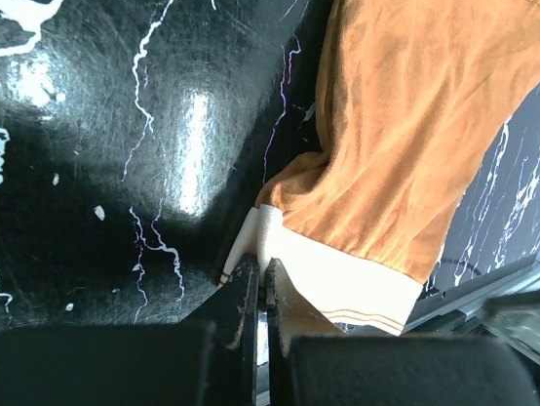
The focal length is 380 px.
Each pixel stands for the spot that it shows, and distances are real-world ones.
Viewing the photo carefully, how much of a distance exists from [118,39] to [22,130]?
33mm

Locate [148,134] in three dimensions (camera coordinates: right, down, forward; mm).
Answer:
(-36, -20, 112)

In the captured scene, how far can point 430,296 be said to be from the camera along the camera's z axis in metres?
0.305

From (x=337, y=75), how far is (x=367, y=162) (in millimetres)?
43

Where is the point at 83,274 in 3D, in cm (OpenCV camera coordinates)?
(-5.5, 2.1, 11.1)

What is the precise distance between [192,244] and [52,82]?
0.066 meters

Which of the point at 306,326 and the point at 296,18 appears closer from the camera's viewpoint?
the point at 306,326

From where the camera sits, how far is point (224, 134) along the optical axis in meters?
0.130

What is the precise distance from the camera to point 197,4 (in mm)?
110

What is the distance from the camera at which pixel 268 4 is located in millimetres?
126

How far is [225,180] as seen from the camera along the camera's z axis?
0.444ft

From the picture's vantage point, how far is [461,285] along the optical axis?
1.160ft

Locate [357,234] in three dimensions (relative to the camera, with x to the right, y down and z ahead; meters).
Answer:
(0.042, 0.015, 0.183)

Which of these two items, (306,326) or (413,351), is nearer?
(413,351)

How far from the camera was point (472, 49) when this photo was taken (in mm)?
206

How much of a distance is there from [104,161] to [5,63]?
0.031m

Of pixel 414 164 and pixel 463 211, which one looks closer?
pixel 414 164

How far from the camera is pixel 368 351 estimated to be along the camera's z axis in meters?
0.033

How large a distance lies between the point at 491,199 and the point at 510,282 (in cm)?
19.9

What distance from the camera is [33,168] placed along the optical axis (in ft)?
0.311

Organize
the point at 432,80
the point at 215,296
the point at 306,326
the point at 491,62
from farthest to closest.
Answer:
the point at 491,62 > the point at 432,80 > the point at 215,296 > the point at 306,326

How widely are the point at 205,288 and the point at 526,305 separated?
6.42 inches

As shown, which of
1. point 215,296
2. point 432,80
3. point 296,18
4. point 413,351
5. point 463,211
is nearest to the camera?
point 413,351
